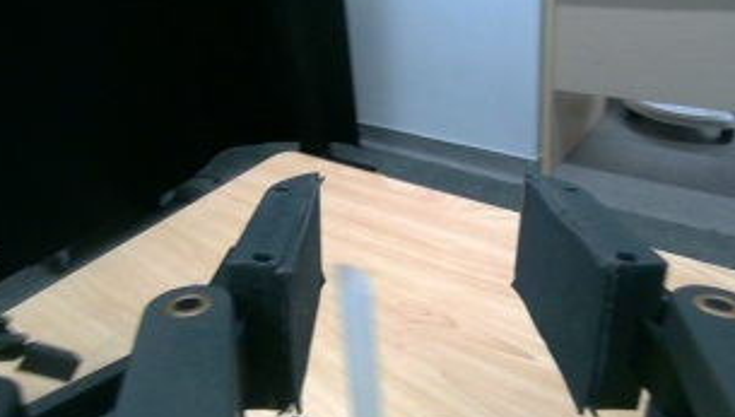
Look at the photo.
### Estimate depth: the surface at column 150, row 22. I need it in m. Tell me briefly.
The camera is 1.54 m from the surface at column 150, row 22.

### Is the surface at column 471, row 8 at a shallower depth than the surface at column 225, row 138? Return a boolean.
true

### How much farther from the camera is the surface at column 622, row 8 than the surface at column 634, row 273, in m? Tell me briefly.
by 1.26 m

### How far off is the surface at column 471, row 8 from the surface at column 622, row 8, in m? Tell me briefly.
Approximately 0.44 m.

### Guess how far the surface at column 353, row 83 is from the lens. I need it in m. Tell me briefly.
Depth: 1.79 m.

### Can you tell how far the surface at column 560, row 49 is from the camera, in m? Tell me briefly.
Roughly 1.50 m.

